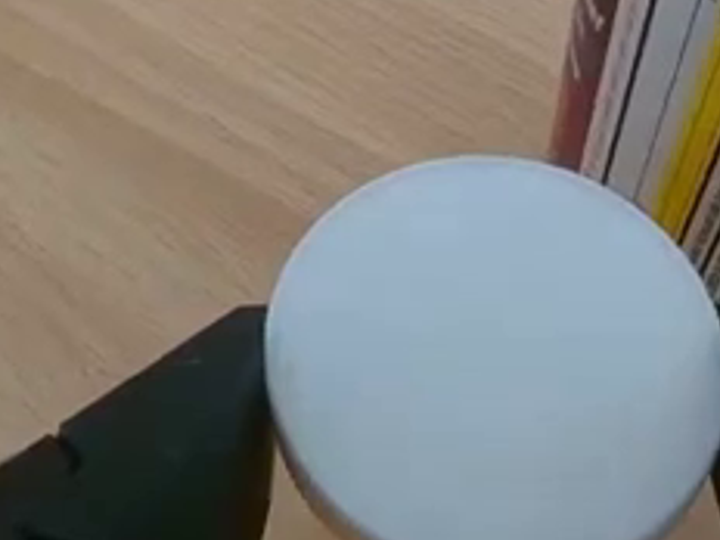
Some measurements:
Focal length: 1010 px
Compute the depth of the spot at (110, 445) in camera coordinates. Measure in mm. Return JSON. -> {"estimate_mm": 74}
Please tell me the depth of the spot at (526, 32) as seen from the camera. Measure in mm. Return JSON. -> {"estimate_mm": 206}
Of the spot at (470, 131) and the spot at (355, 405), which is a longer way from the camera? Return JSON. -> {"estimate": "spot at (470, 131)"}
Taking 200 millimeters as the threshold, is the spot at (311, 373) beyond it from the camera? Return JSON. -> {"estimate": false}
how far between the spot at (355, 405) and the spot at (311, 373)
Measure in mm. Return JSON. -> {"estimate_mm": 5}
